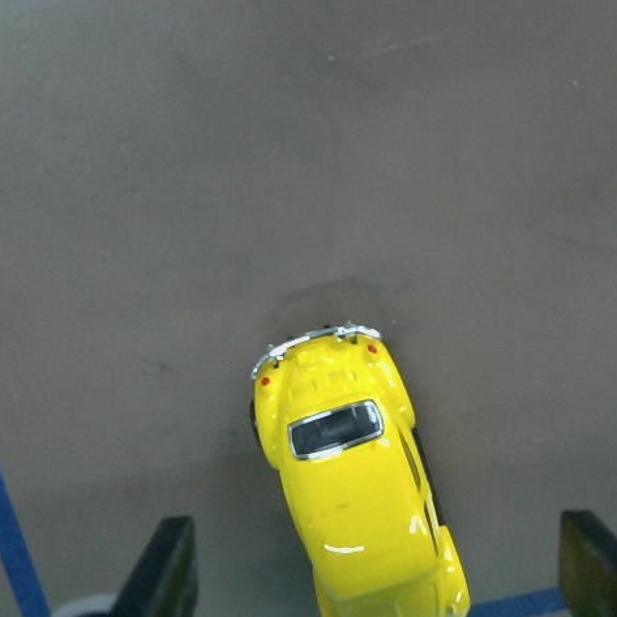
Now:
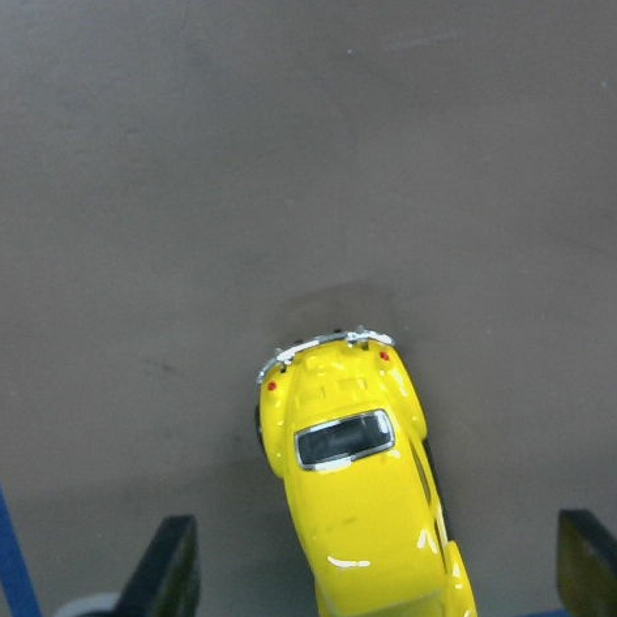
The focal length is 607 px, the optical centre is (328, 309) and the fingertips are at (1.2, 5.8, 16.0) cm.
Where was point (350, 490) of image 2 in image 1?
[342, 478]
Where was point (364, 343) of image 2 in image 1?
[353, 337]
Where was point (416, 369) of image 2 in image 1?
[404, 361]
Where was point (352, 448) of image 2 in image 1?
[344, 437]
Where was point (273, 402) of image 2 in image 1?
[267, 396]
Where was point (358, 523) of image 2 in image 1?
[350, 509]
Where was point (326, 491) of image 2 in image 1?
[320, 479]
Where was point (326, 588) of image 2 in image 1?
[323, 574]
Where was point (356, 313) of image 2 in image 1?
[345, 309]
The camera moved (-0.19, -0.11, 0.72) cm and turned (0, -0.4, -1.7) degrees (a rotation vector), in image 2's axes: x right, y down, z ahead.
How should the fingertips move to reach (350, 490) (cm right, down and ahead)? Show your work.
In image 1: (342, 478)
Lens distortion: small
Without the rotation = (342, 478) rotated by (0, 0.4, 1.7) degrees = (341, 478)
Disparity in y = 478 - 490 = -12 px
Pixels from centre = 478 - 309 = 169 px
Depth = (focal length × move down - pixels from centre × move ahead) / disparity = (607 × (-0.11) - 169 × 0.72) / (-12) = (-66.77 - 121.68) / (-12) = -188.45 / (-12) = 15.7 cm
Right of the camera = (x - centre x) × depth / focal length = (350 - 328) × 15.7 / 607 = 0.6 cm
Down from the camera = (y - centre y) × depth / focal length = (490 - 309) × 15.7 / 607 = 4.7 cm
From the fingertips = (right, down, depth) - fingertips = (0.6, 4.7, 15.7) - (1.2, 5.8, 16.0) = (-0.6, -1.1, -0.3) cm
Between the fingers? maybe
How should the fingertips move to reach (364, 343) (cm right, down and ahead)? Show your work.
In image 1: (353, 337)
Lens distortion: small
Without the rotation = (353, 337) rotated by (0, 0.4, 1.7) degrees = (356, 338)
Disparity in x = 356 - 364 = -8 px, too small to triangulate
Estimated depth ≈ 17.4 cm
Right of the camera = (x - centre x) × depth / focal length = (364 - 328) × 17.4 / 607 = 1.0 cm
Down from the camera = (y - centre y) × depth / focal length = (343 - 309) × 17.4 / 607 = 1.0 cm
From the fingertips = (right, down, depth) - fingertips = (1.0, 1.0, 17.4) - (1.2, 5.8, 16.0) = (-0.2, -4.8, 1.4) cm
Between the fingers? no
